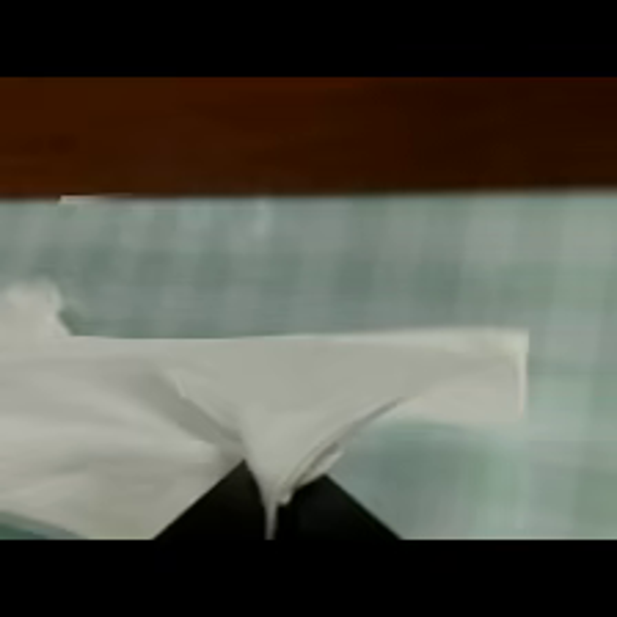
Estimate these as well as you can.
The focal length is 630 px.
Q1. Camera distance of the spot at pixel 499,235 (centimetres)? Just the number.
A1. 53.8

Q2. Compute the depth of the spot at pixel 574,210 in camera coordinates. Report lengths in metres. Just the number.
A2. 0.515

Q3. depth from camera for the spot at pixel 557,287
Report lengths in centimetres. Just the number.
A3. 51.1

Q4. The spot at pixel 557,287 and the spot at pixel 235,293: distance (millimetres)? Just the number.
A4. 290

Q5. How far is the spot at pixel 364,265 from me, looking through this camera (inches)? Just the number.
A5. 22.9

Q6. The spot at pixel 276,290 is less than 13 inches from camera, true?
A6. no

